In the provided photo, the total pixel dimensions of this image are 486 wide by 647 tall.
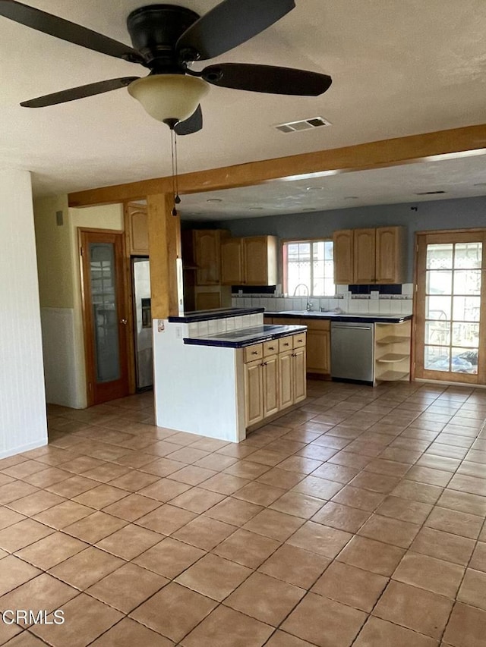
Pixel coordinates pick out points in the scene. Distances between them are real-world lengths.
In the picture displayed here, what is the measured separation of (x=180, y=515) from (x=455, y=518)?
1658 millimetres

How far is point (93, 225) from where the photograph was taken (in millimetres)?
5547

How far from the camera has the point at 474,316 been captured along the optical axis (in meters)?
6.25

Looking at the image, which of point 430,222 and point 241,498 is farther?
point 430,222

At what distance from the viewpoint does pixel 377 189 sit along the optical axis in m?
5.48

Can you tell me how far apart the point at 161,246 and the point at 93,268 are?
52.2 inches

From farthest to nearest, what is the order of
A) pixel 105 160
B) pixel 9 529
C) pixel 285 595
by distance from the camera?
pixel 105 160 > pixel 9 529 > pixel 285 595

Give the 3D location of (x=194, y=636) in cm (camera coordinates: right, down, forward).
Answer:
(-20, 129, 201)

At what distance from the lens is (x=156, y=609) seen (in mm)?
2182

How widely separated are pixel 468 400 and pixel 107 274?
4424mm

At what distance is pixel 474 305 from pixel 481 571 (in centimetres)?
445

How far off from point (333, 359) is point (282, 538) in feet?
13.5

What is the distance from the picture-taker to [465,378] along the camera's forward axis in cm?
632

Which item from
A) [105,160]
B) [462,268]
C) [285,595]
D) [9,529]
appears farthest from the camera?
[462,268]

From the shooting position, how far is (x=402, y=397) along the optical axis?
5773mm

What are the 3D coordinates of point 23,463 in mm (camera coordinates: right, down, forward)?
(-1779, 1137, 3963)

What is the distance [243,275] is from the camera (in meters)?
7.87

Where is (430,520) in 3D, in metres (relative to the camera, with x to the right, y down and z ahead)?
(1.11, 1.17, 2.91)

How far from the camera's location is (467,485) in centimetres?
336

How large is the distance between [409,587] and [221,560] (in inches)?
36.6

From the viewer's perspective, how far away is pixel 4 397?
4121mm

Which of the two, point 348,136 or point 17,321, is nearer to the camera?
point 348,136

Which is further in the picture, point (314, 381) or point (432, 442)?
point (314, 381)
